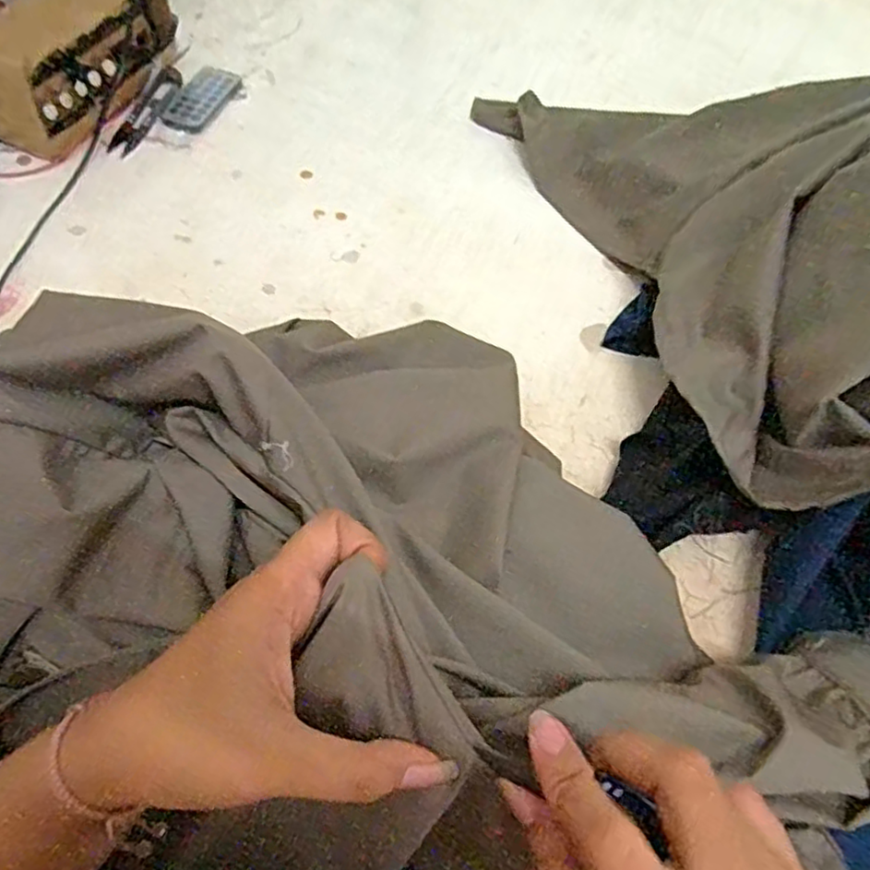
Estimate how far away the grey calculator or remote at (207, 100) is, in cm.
59.8
